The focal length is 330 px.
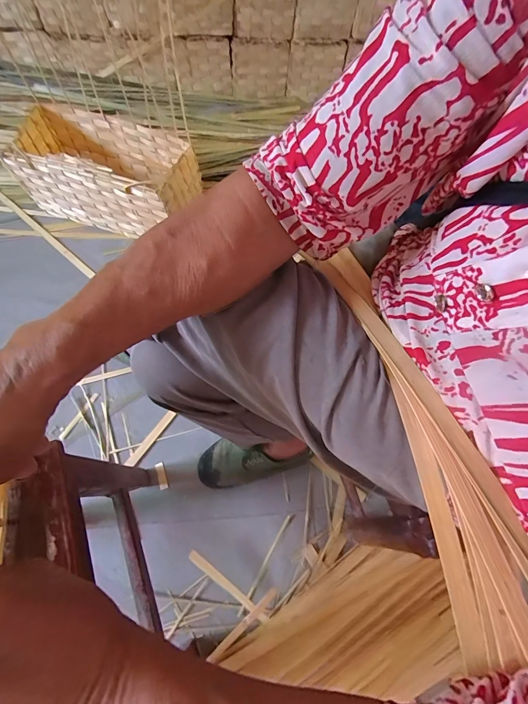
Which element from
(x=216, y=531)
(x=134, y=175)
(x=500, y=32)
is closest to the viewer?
(x=500, y=32)

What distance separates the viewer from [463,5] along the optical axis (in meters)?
0.143

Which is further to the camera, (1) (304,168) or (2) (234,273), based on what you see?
(2) (234,273)

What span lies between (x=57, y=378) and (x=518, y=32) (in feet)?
0.978

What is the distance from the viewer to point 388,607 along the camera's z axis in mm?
603

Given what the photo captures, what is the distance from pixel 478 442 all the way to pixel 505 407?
0.107 ft

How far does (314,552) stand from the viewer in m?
0.649

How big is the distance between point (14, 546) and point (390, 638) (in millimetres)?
595

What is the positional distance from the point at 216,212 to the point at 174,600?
2.163 ft

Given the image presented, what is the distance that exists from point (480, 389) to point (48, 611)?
0.917ft

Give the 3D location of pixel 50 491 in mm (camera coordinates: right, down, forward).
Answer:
(-207, 133, 331)

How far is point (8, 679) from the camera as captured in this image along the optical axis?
160mm

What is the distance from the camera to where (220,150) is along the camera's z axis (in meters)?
1.013

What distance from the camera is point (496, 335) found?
204mm

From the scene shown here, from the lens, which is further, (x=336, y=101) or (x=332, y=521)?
(x=332, y=521)

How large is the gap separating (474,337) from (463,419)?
60 mm

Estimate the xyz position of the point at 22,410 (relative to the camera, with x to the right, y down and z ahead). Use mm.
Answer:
(-144, 34, 200)

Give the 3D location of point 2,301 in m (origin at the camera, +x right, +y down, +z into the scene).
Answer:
(-0.682, -0.136, 0.862)

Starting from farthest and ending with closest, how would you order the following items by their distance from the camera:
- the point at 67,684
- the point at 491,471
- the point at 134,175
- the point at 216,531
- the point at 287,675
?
the point at 134,175 → the point at 216,531 → the point at 287,675 → the point at 491,471 → the point at 67,684

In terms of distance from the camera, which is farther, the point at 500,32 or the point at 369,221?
the point at 369,221

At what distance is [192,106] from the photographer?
1044 mm

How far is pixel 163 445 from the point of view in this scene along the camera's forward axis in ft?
2.330

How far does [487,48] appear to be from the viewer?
0.150m
